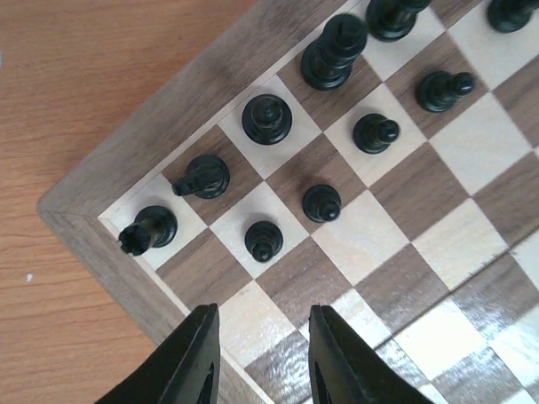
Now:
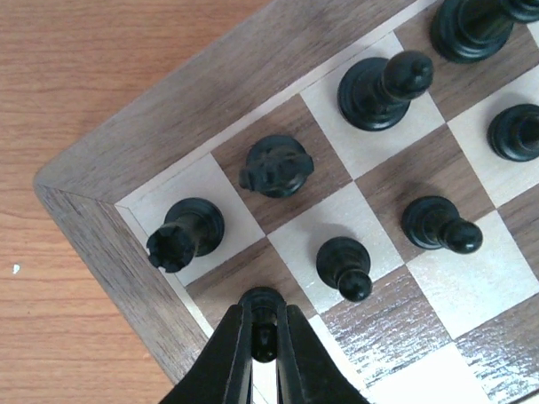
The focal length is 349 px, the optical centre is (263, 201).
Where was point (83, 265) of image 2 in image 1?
[81, 267]
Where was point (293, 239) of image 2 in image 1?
[228, 226]
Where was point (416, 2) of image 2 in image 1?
[288, 52]
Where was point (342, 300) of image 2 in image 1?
[269, 267]
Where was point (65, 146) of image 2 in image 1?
[57, 179]
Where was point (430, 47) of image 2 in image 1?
[303, 82]
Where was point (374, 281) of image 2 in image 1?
[290, 250]
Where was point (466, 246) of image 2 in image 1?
[330, 215]
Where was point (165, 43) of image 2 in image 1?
[123, 93]
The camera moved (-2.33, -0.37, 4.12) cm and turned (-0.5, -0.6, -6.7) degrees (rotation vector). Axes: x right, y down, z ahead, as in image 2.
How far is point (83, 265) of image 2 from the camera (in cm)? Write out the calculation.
In image 1: (81, 267)
Lens distortion: small
Without the rotation = (81, 267) rotated by (0.5, 0.6, 6.7) degrees = (80, 242)
Shift in y = 242 - 265 = -23 px
Pixels from centre = 242 - 201 = 41 px
Depth = (focal length · move down - pixels from centre · move ahead) / shift = (349 · (-0.37) - 41 · 4.12) / (-23) = (-129.13 - 168.92) / (-23) = -298.05 / (-23) = 13.0 cm
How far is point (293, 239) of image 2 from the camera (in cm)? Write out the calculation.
In image 1: (228, 226)
Lens distortion: small
Without the rotation = (228, 226) rotated by (0.5, 0.6, 6.7) degrees = (229, 219)
Shift in x = 229 - 293 = -64 px
Pixels from centre = 229 - 263 = -34 px
Depth = (focal length · move right - pixels from centre · move ahead) / shift = (349 · (-2.33) - (-34) · 4.12) / (-64) = (-813.17 - (-140.08)) / (-64) = -673.09 / (-64) = 10.5 cm
